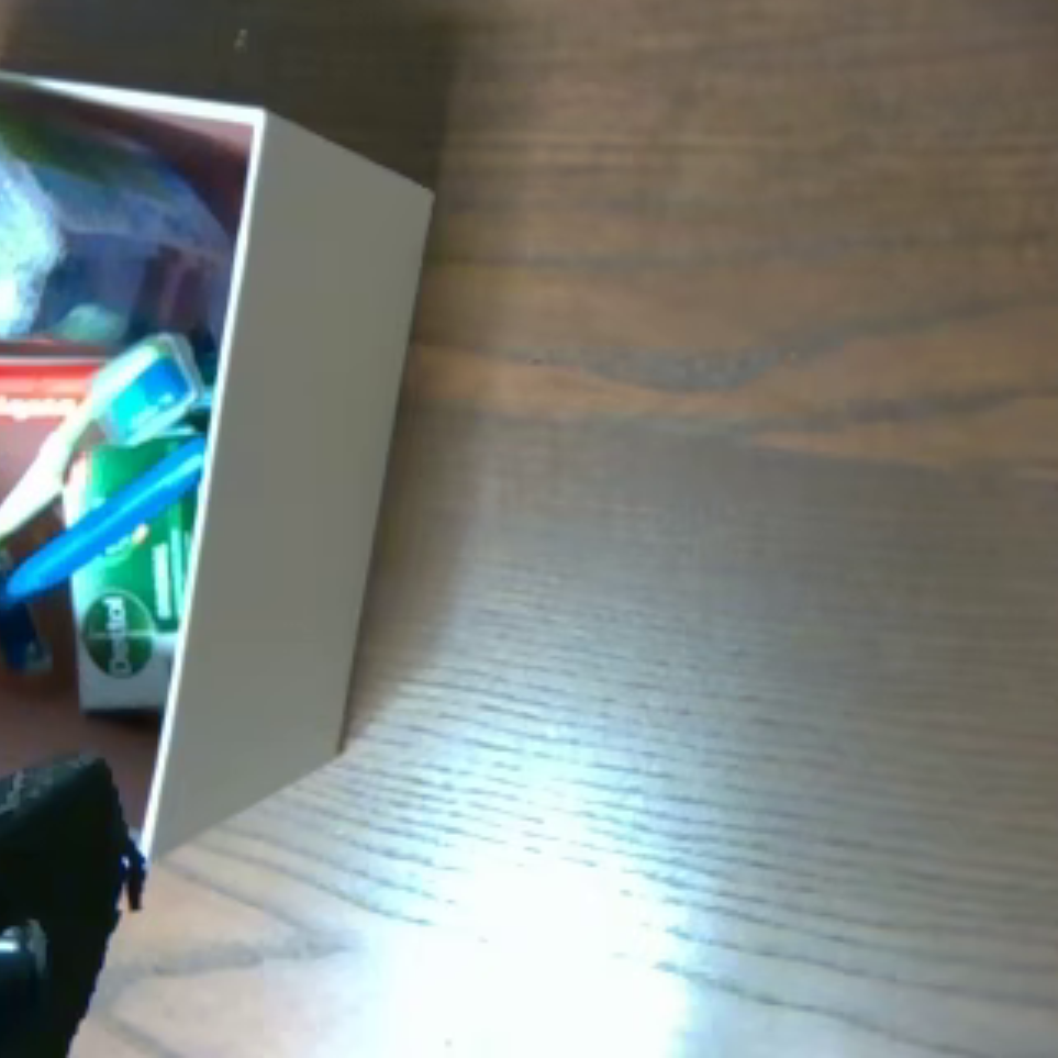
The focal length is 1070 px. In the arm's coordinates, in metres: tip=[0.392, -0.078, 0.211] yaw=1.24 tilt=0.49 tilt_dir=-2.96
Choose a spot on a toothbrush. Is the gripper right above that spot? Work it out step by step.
Toothbrush: at (146, 387)
Where the gripper would land: (819, 579)
Error right in the image ≈ -0.188 m
Error up in the image ≈ 0.054 m
Image right, in the arm's axes = (cos(yaw), sin(yaw)) = (cos(1.24), sin(1.24)) = (0.325, 0.946)
Image up, in the arm's axes = (-sin(yaw), cos(yaw)) = (-0.946, 0.325)
Move = error right × image right + error up × image up = -0.188 × (0.325, 0.946) + 0.054 × (-0.946, 0.325) = (-0.112, -0.160) m
Goal = tip + move = (0.392, -0.078) + (-0.112, -0.160) = (0.280, -0.238) m
Distance to move = √((-0.112)² + (-0.160)²) = 0.195 m
Lined up (within 0.02 m)? 0.195 ≥ 0.02, so no
